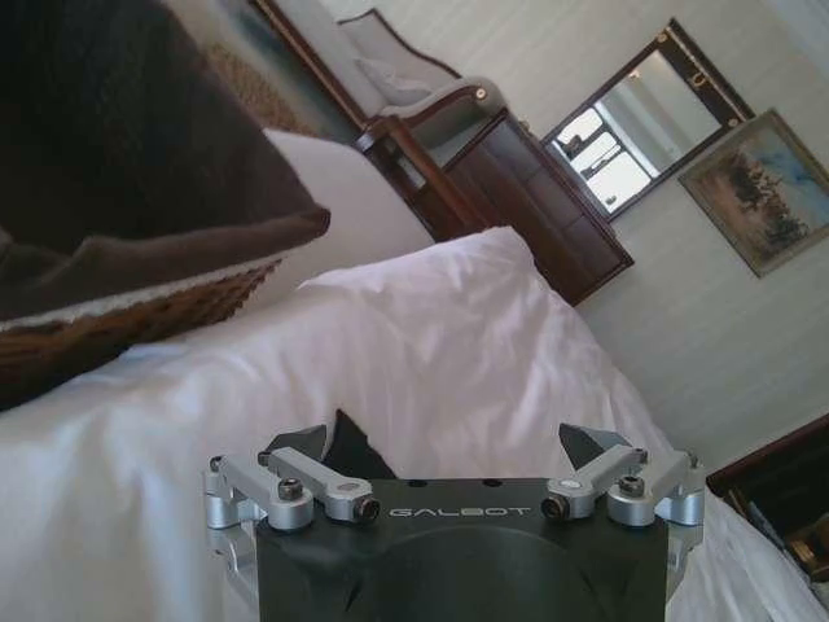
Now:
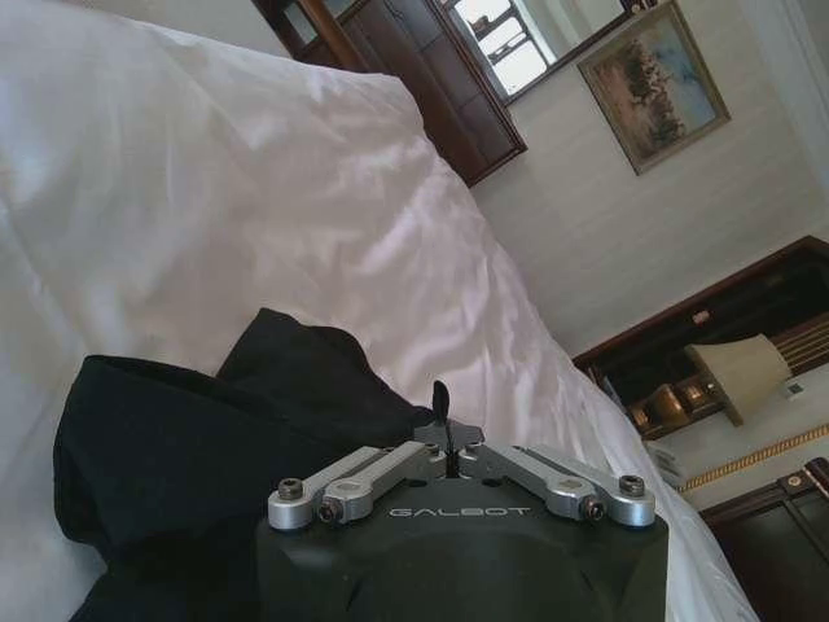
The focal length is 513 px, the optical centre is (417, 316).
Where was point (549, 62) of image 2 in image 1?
[649, 173]
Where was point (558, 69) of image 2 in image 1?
[659, 184]
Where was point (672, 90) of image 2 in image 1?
[786, 192]
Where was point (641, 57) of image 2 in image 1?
[746, 165]
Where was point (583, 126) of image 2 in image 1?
[691, 234]
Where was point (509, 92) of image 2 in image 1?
[610, 209]
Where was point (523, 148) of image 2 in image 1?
[630, 262]
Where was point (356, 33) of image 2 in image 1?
[461, 173]
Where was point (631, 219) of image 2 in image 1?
[757, 323]
